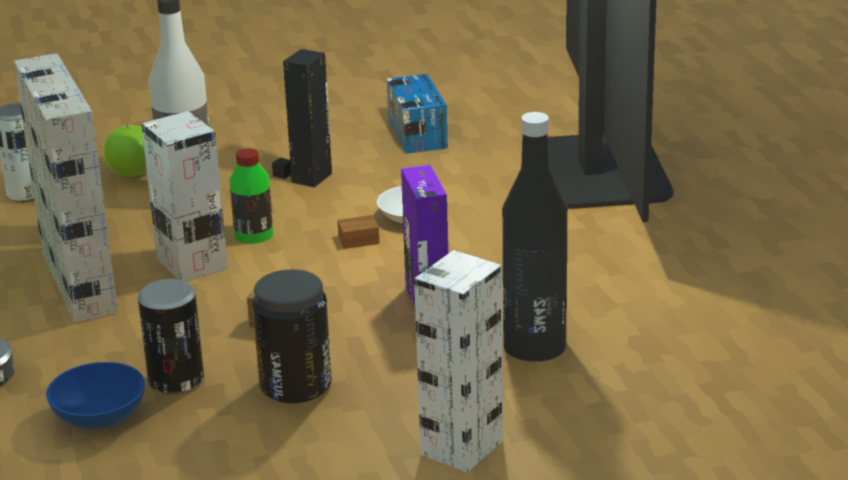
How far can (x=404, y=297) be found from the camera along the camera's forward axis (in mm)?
2245

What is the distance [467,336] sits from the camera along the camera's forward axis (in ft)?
6.015

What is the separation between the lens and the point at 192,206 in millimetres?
2256

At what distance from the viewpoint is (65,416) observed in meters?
1.972

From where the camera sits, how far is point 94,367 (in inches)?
81.00

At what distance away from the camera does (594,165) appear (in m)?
2.509

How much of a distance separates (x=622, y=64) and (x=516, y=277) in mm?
403

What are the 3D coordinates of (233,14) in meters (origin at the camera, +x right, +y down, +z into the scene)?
(-0.338, -0.401, 3.141)

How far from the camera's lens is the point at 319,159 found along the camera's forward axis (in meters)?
2.521

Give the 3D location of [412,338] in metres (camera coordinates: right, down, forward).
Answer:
(-0.014, 0.120, 2.157)

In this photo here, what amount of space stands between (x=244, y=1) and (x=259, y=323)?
51.77 inches

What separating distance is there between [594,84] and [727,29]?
2.114 feet

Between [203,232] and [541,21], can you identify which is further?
[541,21]

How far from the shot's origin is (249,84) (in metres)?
2.862

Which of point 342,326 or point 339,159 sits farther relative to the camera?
point 339,159

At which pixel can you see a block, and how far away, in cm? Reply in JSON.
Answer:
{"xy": [281, 168], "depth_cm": 254.8}

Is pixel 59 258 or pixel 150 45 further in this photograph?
pixel 150 45

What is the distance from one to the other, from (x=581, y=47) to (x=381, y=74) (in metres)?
0.509
